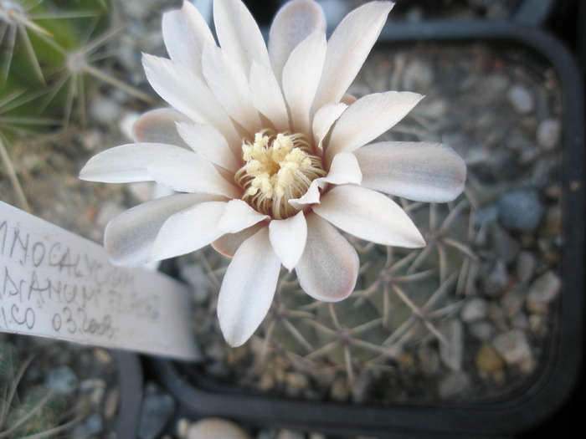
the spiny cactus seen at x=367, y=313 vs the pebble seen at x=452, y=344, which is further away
pebble
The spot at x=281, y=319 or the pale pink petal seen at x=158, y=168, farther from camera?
spot at x=281, y=319
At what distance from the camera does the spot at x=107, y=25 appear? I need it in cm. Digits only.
17.3
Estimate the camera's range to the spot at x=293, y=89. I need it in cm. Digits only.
11.3
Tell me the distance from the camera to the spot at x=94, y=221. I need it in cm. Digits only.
17.9
